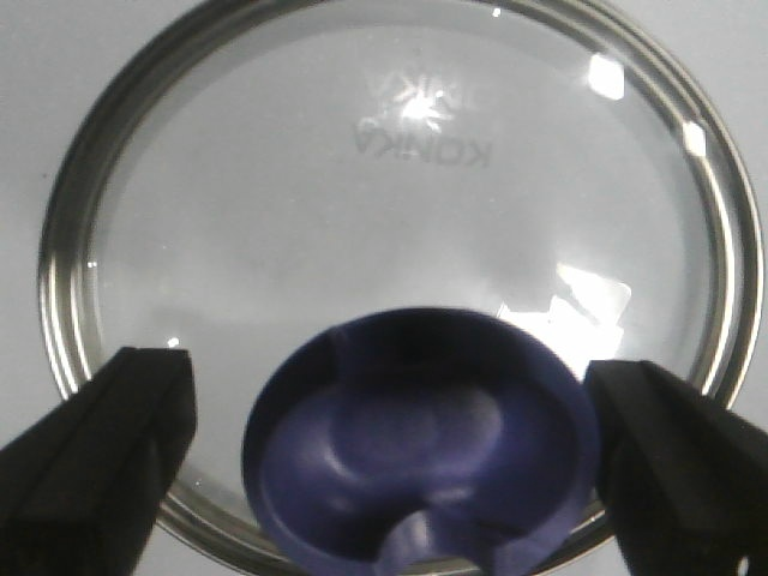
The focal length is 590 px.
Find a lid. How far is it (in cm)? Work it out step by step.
Location: (297, 168)
Endpoints: (51, 363), (711, 108)
Size in the image = √((711 - 51)² + (363 - 108)²) = 708 px
Real size ≈ 17.2 cm
Distance from the camera = focal length · real size / size in the image = 590 · 17.2 / 708 = 14.3 cm
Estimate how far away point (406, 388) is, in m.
0.106
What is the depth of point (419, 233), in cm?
14.9
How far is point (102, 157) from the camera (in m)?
0.140
